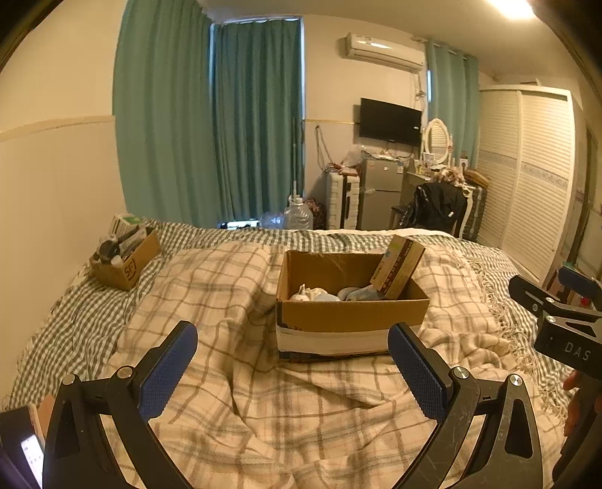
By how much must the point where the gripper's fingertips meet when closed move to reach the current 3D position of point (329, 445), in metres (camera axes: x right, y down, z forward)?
(0.045, 0.187, 0.073)

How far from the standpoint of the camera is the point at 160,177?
1.177m

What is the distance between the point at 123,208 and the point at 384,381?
3.474 ft

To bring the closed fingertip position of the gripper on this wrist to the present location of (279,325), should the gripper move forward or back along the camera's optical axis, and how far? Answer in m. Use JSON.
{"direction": "forward", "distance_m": 0.160}

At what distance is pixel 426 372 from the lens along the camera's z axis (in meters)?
0.068

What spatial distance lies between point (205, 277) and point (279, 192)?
2148 millimetres

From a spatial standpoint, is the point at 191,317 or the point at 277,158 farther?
the point at 277,158

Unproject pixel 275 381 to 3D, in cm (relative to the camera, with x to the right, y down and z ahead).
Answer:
(-2.4, 18.2, 30.6)

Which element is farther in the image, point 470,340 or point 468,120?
point 468,120

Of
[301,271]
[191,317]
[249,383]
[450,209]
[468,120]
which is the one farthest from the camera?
[468,120]

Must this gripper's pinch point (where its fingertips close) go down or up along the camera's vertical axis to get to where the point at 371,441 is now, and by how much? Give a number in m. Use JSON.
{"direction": "down", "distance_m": 0.181}

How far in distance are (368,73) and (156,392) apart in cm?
276.8

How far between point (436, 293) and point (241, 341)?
41.2cm

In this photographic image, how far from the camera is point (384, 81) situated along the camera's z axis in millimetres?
1804

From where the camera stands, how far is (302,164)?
7.563 feet

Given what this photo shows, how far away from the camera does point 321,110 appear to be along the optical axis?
6.645 ft

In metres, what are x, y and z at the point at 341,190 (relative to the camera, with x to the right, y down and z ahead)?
(0.450, -0.601, 1.998)

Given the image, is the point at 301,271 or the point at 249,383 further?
the point at 301,271

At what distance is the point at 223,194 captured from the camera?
2391 mm

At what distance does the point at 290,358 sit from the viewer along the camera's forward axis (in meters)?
0.315

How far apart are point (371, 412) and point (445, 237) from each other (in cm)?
66.8

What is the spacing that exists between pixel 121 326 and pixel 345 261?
51.8 cm

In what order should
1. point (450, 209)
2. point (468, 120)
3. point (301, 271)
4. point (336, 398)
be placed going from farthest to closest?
point (468, 120) > point (450, 209) > point (301, 271) > point (336, 398)

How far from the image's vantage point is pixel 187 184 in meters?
1.577

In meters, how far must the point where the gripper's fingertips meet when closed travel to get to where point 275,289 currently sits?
0.366

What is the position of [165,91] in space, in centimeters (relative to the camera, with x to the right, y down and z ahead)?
(-79.3, -103.9, 101.2)

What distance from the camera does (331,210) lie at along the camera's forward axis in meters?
2.096
